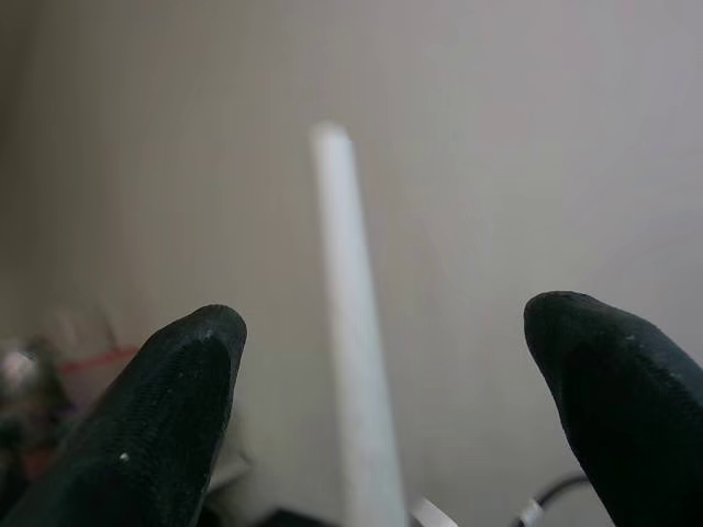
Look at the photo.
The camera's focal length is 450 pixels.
Need depth of the point at (308, 488) from the camera. Round it. Answer in a sentence.
That's 85 cm.

Taking 4.9 cm as the threshold, is the point at (568, 410) beyond it from the camera?
yes

What's the additional depth of the point at (547, 337) compared with the point at (186, 417)? Round it. Tell me briefly.
2 cm.

From this vantage point, how far off is the point at (586, 310)? Round it. Tell me briefly.
Approximately 8 cm.

Is the separation between the point at (606, 365) and the camera under 3.4 cm?
no

